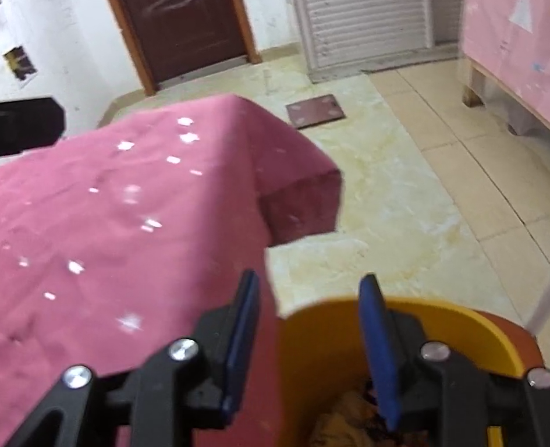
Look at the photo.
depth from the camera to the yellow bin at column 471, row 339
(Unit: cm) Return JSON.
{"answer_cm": 23.6}
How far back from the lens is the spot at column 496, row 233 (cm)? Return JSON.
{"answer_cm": 96.9}
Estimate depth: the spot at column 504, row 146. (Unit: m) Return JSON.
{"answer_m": 1.207}
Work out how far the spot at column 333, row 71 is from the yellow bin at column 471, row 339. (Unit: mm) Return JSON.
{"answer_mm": 1905}
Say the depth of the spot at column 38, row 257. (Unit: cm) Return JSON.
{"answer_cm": 23.4}
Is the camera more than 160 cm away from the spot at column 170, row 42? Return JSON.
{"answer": true}
